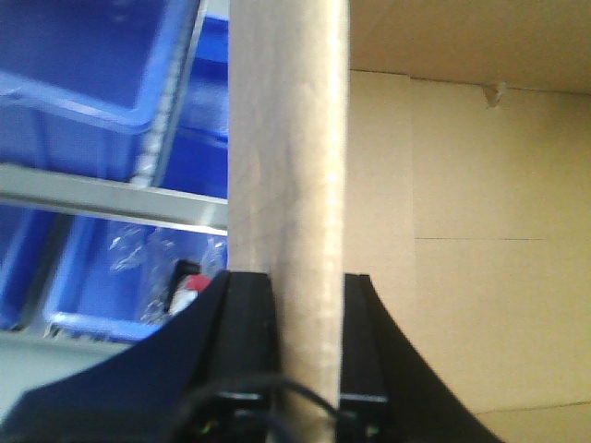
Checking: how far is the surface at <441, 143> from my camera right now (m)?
Looks like 0.356 m.
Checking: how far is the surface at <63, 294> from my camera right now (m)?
Looks like 0.840 m.
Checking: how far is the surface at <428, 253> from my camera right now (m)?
Looks like 0.339 m.
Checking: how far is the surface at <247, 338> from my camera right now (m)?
Looks like 0.086 m.
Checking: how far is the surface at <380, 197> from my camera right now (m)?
Looks like 0.333 m.
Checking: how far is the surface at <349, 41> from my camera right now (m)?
Looks like 0.310 m.
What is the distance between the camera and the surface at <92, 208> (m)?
Somewhere near 0.614 m.
